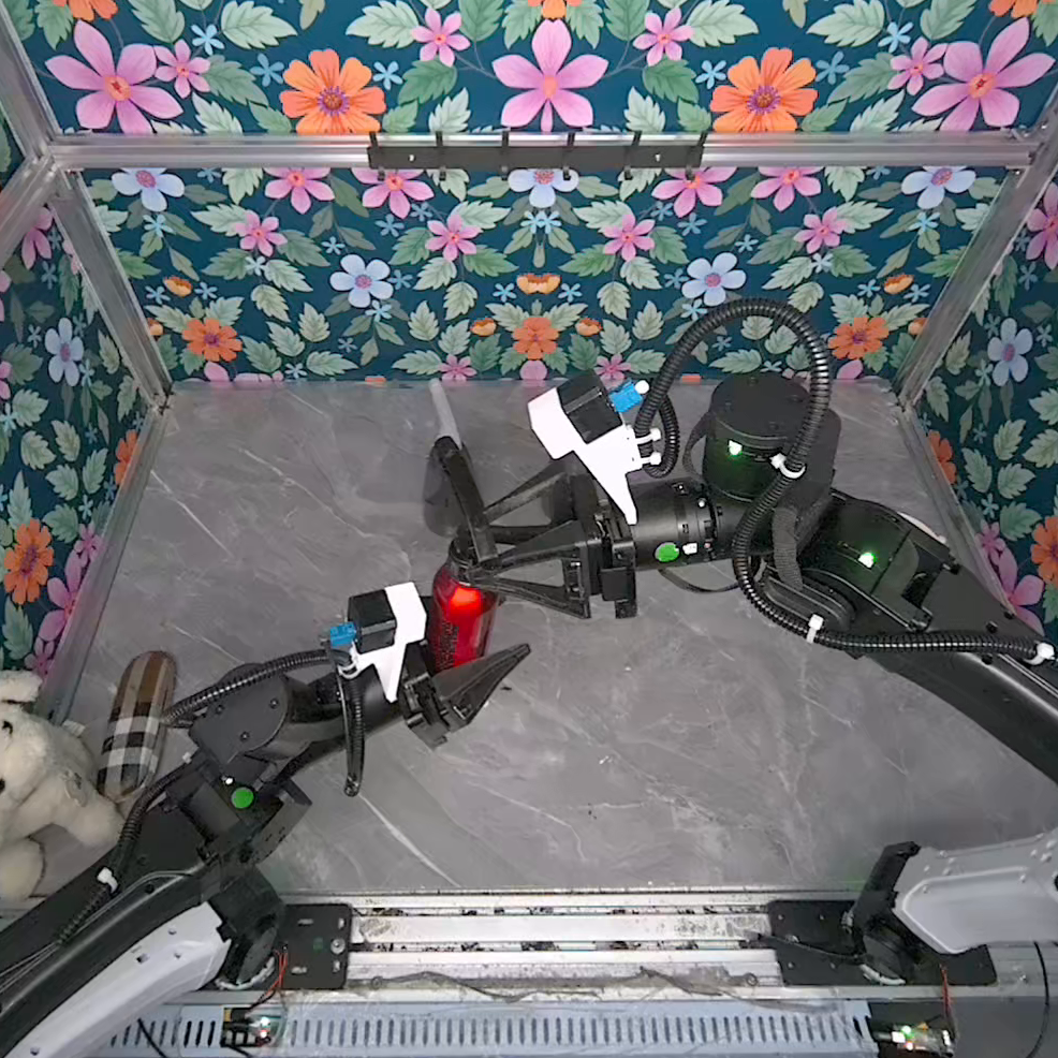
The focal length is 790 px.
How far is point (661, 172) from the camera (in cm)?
99.5
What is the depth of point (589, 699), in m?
0.914
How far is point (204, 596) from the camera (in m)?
1.004
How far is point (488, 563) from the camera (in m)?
0.489
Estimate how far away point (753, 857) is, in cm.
81.3
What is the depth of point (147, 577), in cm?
101.4
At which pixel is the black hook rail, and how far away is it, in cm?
(636, 158), 93.9 cm
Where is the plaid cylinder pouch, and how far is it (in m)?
(133, 739), 0.848 m
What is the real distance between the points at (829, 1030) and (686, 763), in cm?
25.8
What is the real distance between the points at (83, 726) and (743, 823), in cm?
73.6
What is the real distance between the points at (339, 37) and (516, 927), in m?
0.945
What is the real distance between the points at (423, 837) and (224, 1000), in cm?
22.6
